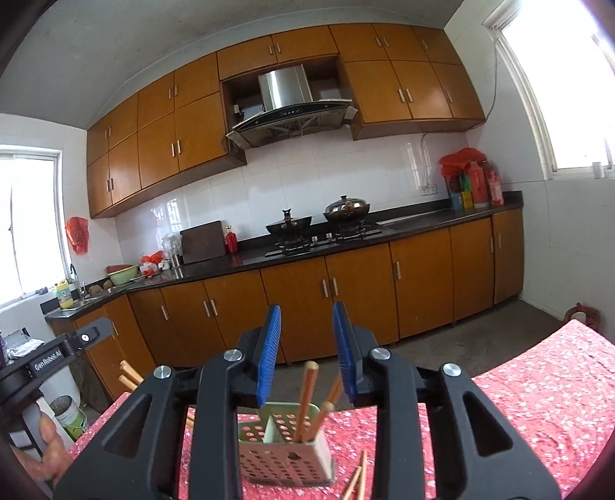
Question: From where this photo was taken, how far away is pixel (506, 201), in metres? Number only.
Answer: 1.263

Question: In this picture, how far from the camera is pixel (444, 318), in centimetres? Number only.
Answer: 134.6

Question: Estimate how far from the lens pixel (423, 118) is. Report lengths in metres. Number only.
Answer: 1.335

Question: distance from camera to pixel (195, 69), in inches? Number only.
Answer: 51.6

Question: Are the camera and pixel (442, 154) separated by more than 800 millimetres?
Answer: Yes.

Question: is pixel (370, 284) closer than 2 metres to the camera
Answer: Yes.

